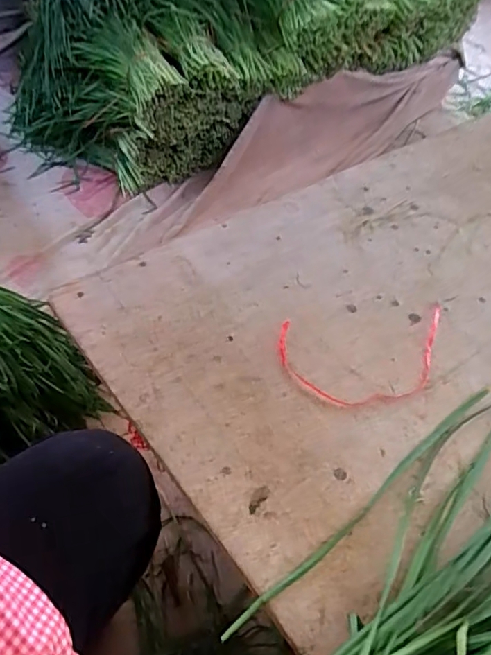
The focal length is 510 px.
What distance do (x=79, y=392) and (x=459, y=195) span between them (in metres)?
0.63

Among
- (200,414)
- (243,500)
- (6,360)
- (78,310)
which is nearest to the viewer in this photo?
(243,500)

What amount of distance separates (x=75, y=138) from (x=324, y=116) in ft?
2.02

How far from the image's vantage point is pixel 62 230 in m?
1.12

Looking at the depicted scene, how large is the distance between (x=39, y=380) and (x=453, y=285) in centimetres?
58.1

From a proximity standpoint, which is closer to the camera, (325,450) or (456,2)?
(325,450)

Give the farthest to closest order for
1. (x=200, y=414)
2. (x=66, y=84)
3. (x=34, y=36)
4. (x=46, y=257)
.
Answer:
(x=34, y=36) > (x=66, y=84) > (x=46, y=257) > (x=200, y=414)

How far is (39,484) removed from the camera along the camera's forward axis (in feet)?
1.19

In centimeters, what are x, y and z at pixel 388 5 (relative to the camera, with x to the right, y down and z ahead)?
(32.1, -73.3, 124.5)

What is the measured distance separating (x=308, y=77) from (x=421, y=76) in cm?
39.7

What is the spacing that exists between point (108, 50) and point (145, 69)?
0.276 feet

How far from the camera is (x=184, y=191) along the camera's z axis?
124.1 centimetres

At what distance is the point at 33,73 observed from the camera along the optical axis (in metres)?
1.28

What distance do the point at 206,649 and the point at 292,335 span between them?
442 millimetres

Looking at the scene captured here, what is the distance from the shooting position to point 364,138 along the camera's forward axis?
1.43 meters

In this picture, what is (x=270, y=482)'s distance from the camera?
425 mm

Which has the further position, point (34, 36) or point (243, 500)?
point (34, 36)

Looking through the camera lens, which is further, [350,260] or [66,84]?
[66,84]

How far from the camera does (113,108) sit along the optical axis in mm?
1139

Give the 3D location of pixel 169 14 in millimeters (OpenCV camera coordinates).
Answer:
(-166, -666, 1122)

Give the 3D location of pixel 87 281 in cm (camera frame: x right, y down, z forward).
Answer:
(-17.0, -4.9, 53.5)

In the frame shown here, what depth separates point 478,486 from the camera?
17.79 inches

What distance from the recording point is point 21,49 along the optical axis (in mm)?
1531
